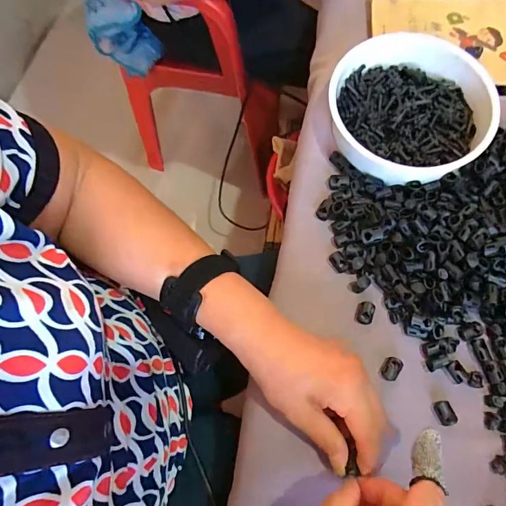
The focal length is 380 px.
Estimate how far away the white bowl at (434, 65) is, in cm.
39.5
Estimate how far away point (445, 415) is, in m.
0.324
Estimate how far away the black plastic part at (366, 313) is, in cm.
35.1
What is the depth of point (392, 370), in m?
0.333
